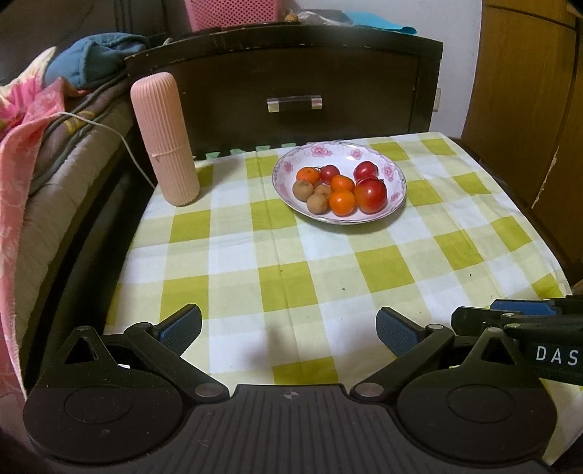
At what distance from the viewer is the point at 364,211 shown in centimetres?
32.7

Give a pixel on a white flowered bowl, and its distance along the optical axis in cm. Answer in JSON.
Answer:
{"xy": [395, 171], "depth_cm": 35.9}

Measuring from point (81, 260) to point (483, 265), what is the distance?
0.48m

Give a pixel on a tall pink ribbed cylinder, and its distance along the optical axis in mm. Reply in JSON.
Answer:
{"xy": [164, 139], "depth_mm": 286}

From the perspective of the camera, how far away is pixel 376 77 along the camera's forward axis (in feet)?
1.26

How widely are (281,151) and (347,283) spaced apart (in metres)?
0.27

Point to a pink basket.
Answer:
[230, 12]

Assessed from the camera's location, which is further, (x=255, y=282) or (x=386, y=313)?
(x=255, y=282)

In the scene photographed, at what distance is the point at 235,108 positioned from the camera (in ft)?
1.34

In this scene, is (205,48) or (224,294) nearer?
(224,294)

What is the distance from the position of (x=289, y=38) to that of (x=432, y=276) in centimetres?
39.0

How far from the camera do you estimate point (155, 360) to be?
0.233ft

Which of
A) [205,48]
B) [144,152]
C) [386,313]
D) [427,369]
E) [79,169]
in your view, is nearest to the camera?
[427,369]

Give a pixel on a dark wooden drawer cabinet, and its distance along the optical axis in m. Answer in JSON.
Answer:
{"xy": [292, 72], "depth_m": 0.373}

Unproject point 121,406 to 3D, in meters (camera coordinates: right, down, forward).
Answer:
(-0.040, 0.038, 0.047)

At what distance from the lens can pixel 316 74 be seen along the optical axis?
0.38 metres

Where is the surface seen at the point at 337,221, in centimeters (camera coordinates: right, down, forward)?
(5.2, -2.8, 29.5)

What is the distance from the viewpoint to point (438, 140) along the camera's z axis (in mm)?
455

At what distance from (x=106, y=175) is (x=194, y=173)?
140 millimetres

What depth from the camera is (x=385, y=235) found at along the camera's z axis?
32.4 centimetres

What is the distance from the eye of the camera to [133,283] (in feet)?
0.93
